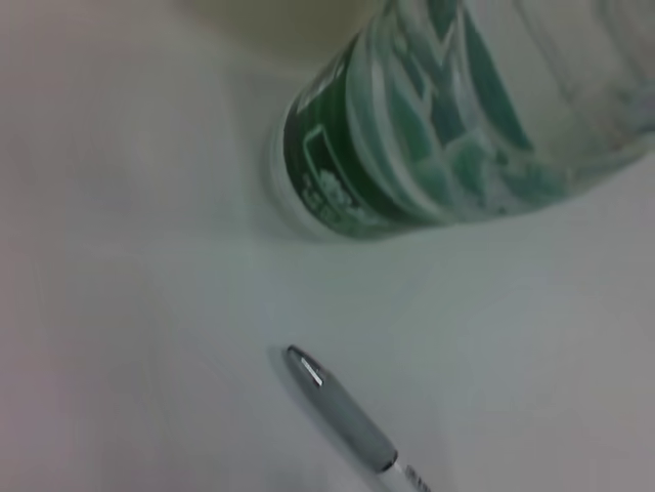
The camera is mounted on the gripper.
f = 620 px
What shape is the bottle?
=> roughly cylindrical
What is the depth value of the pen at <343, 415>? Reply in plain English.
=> Roughly 222 mm from the viewpoint.
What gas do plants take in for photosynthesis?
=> carbon dioxide
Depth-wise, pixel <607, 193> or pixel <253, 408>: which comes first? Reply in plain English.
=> Pixel <253, 408> is closest.
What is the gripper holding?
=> nothing visible
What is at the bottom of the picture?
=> a pen
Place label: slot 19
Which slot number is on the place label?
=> 19
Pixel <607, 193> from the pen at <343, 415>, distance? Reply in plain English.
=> That's roughly 154 mm.
